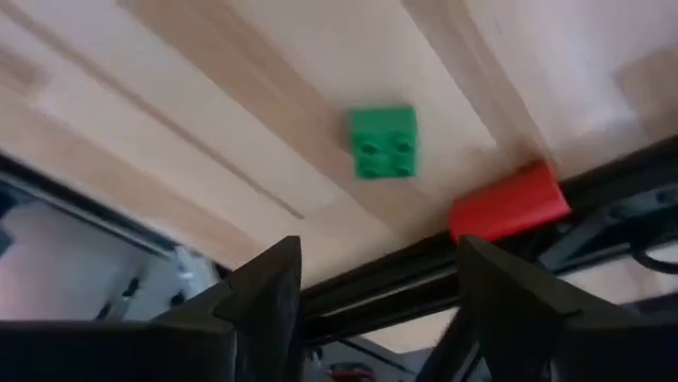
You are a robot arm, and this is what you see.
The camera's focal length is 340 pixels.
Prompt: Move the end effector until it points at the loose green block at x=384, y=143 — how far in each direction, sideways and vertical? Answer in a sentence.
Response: You point straight at the loose green block at x=384, y=143 after moving 0.4 inches right and 0.7 inches up.

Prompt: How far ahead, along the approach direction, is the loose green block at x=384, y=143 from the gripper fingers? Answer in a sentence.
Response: The loose green block at x=384, y=143 lies ahead of the gripper tips, along the gripper axis, by 2.9 inches.

